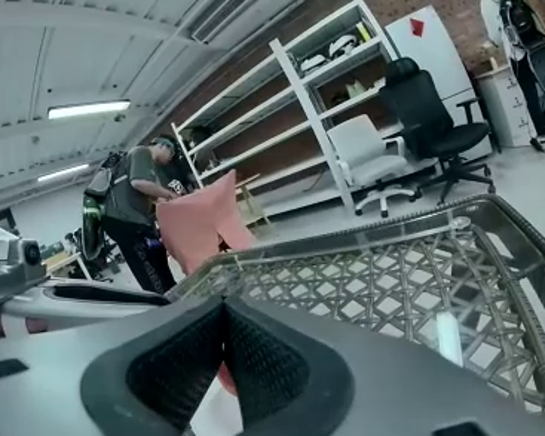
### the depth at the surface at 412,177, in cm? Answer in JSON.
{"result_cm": 228.3}

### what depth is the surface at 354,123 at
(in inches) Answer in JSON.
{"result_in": 84.1}

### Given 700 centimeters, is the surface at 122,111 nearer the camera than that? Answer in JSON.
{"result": true}

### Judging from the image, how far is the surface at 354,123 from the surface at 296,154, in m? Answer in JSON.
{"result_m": 1.118}

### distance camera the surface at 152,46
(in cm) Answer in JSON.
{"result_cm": 212.4}

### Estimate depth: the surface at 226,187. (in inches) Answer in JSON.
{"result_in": 59.2}

